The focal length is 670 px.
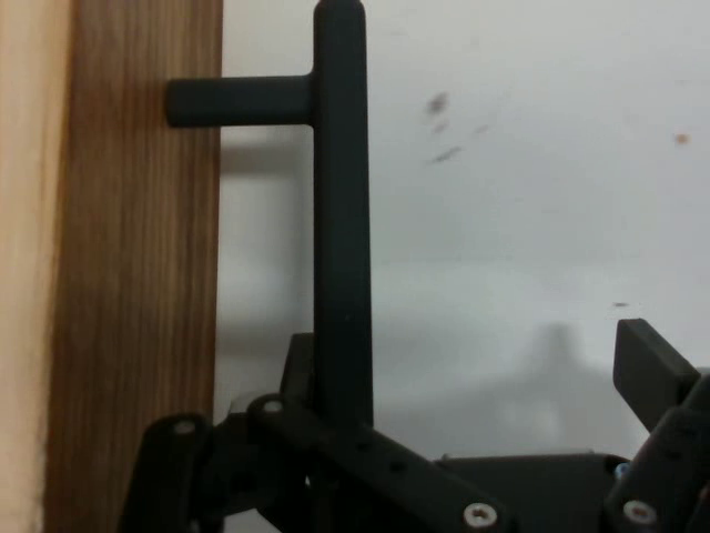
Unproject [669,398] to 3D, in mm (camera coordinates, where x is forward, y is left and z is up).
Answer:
(151, -70, -29)

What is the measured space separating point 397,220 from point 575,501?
139 millimetres

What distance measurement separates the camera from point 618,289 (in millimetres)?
219

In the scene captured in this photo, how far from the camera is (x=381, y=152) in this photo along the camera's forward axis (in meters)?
0.237

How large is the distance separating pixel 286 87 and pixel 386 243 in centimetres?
6.9

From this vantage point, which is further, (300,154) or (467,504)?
(300,154)

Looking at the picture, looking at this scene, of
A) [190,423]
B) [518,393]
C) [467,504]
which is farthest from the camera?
[518,393]

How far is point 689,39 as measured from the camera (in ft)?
0.767

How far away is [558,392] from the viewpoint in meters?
0.214

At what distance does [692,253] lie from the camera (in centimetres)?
21.8

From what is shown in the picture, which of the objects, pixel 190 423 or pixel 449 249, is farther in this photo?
pixel 449 249

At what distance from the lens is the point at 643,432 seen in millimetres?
209

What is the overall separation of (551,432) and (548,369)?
0.020 meters

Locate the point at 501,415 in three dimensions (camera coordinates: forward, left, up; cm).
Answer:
(21.4, -4.6, -4.8)

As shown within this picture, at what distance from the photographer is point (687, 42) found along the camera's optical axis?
0.234 m

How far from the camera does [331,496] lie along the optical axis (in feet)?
0.358

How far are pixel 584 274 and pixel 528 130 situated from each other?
2.10 inches

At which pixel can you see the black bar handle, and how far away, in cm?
(341, 223), 16.5 cm
